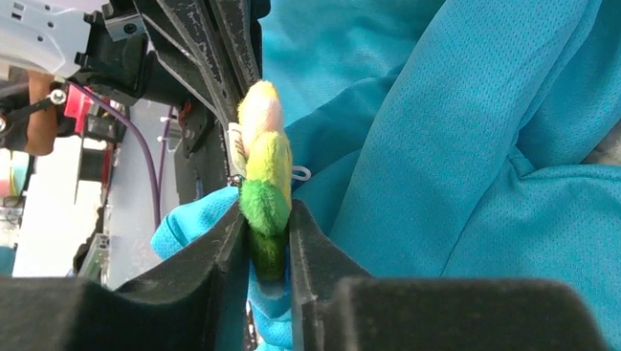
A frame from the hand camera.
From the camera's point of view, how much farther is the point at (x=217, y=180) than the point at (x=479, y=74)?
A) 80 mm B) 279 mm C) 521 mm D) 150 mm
B

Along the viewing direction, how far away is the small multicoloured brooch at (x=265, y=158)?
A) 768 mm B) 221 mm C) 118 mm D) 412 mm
C

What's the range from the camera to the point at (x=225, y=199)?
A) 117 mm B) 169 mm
B

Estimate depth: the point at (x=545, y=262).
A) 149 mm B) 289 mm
A

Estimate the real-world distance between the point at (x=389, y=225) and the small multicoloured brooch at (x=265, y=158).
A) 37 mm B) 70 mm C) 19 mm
B

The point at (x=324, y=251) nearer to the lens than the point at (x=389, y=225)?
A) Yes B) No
A

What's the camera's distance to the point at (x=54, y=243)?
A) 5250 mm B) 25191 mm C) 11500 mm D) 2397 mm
D

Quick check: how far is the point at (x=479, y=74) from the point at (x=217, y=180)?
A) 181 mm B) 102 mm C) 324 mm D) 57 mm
C

